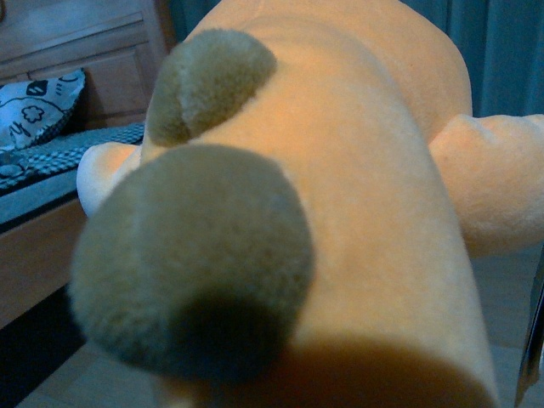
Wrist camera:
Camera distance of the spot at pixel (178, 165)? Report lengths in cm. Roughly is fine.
7 cm
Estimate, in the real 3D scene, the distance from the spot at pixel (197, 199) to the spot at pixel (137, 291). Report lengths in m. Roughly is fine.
0.02 m
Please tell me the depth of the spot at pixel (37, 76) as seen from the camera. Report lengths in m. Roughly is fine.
1.21 m
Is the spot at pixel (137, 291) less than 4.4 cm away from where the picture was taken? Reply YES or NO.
NO
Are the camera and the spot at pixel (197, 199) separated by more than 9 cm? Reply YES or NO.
NO
